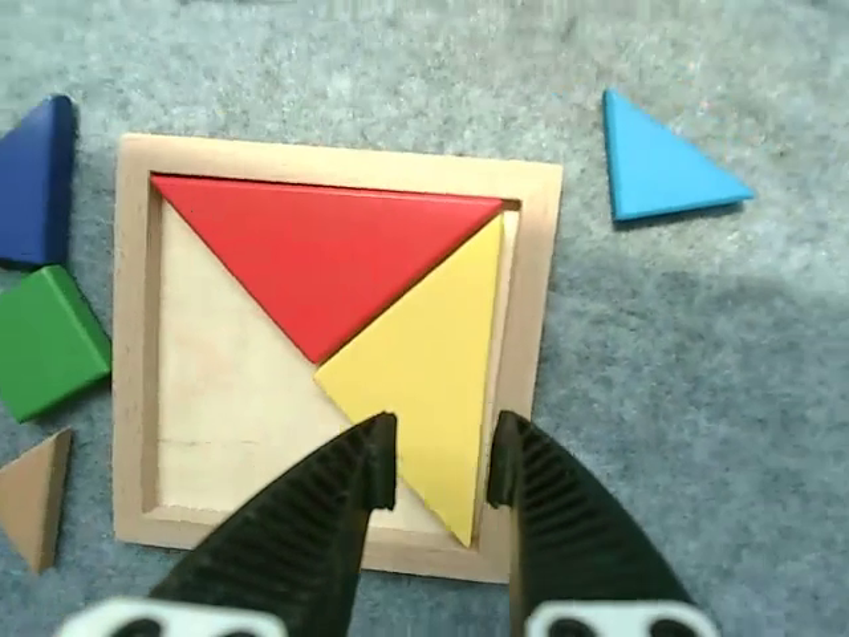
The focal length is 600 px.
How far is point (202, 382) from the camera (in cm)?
18.0
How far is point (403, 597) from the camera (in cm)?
18.9
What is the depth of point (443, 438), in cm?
17.0
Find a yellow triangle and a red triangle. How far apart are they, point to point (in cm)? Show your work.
Yellow triangle: at (414, 365), depth ≈ 16.7 cm
Red triangle: at (325, 258), depth ≈ 16.4 cm
Gap in the image plane ≈ 3.8 cm
Depth gap = 16.7 − 16.4 = 0.3 cm
Total distance = √(gap in the image plane² + depth gap²) = √(3.8² + 0.3²) = 3.8 cm
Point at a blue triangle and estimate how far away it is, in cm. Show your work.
Location: (36, 151)
Opposite edges: (38, 105), (38, 264)
Span in pixels = 264 − 105 = 159 px
Real span ≈ 4.4 cm
Depth = focal length × real span / span in pixels = 600 × 4.4 / 159 = 16.6 cm
